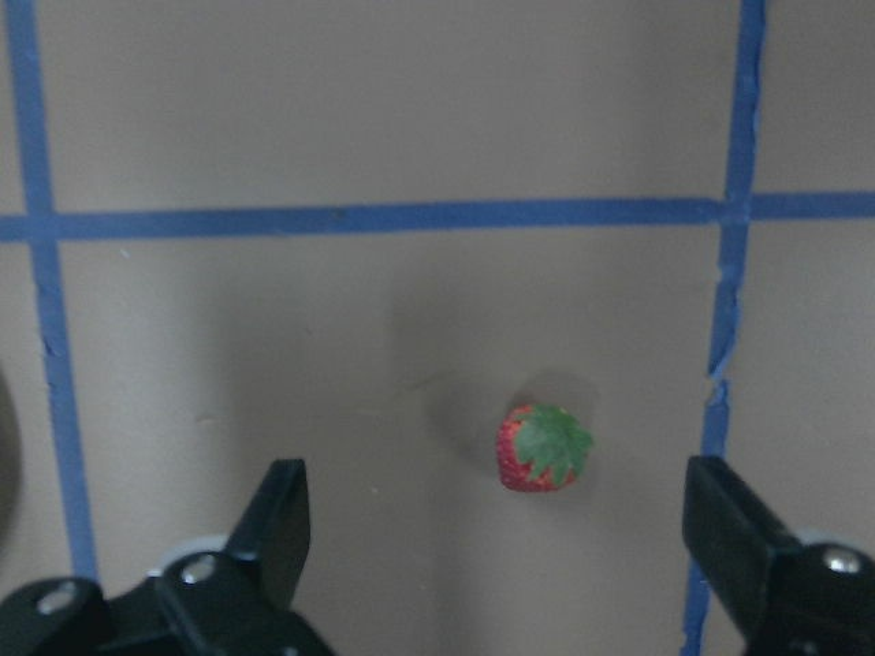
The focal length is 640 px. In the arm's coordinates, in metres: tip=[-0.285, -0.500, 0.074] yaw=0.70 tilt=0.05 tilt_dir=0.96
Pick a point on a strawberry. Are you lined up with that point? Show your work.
Strawberry: at (542, 444)
Going straight down, the gripper lands at: (474, 391)
Gap right in the image: about 0.021 m
Gap up in the image: about -0.012 m
Image right, in the arm's axes = (cos(yaw), sin(yaw)) = (cos(0.70), sin(0.70)) = (0.765, 0.644)
Image up, in the arm's axes = (-sin(yaw), cos(yaw)) = (-0.644, 0.765)
Move = gap right * image right + gap up * image up = 0.021 * (0.765, 0.644) + (-0.012) * (-0.644, 0.765) = (0.024, 0.004) m
Target = tip + move = (-0.285, -0.500) + (0.024, 0.004) = (-0.261, -0.496) m
Distance to move = sqrt(0.024^2 + 0.004^2) = 0.024 m
Lined up (within 0.02 m)? 0.024 >= 0.02, so no
